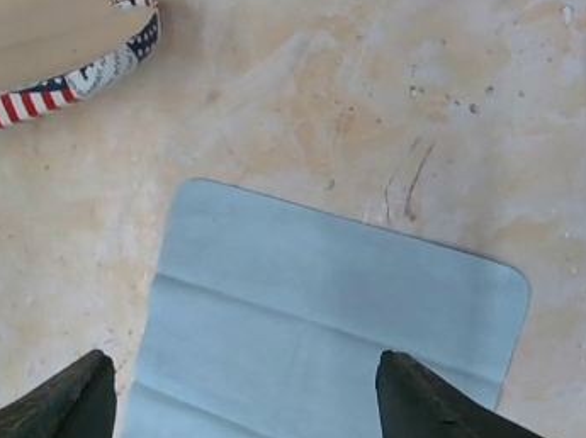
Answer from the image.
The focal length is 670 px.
> Work out how far the gripper fingertips are from the light-blue cloth @ (x=279, y=299).
A. 15.4 cm
B. 10.3 cm
C. 23.0 cm
B
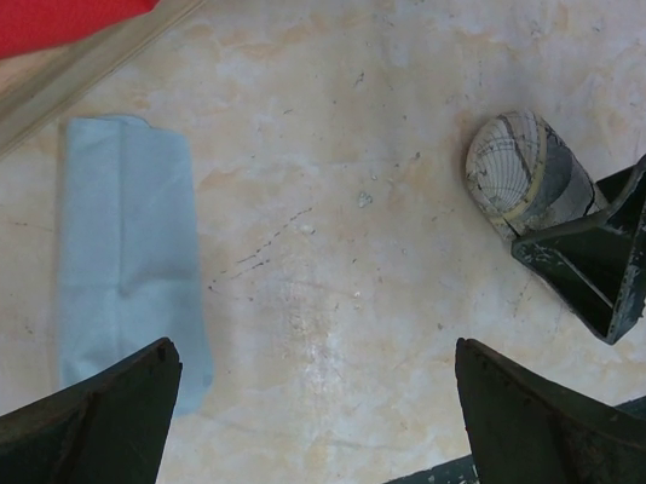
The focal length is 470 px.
> Work out how far the gripper fingertips are from the light-blue cloth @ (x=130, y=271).
A. 24.2 cm
B. 5.0 cm
C. 11.0 cm
C
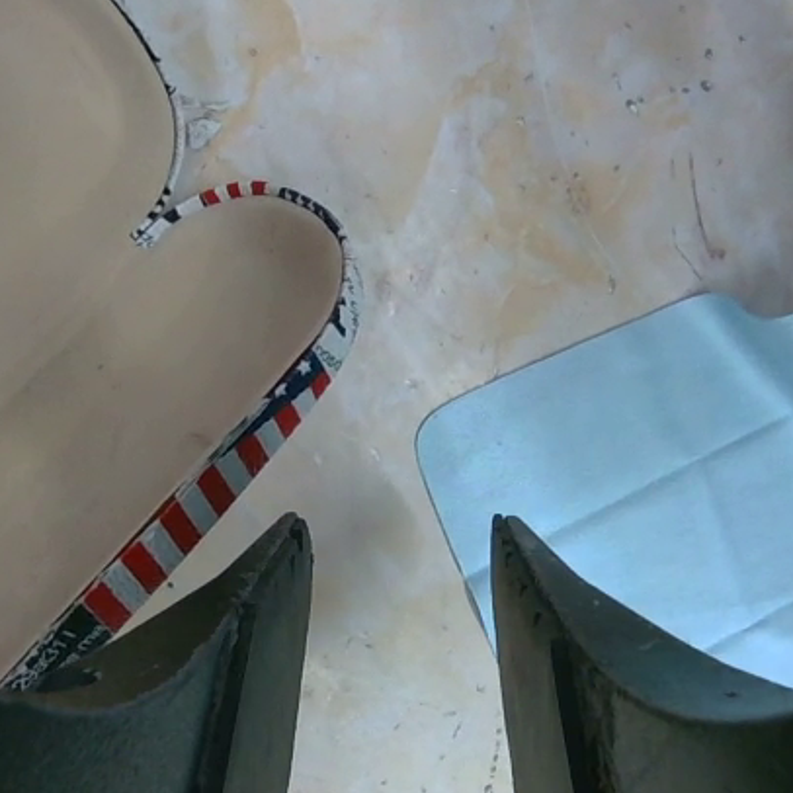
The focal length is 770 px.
> Work out how far the gripper fingertips are from the light-blue cloth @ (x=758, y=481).
A. 10.9 cm
B. 6.1 cm
A
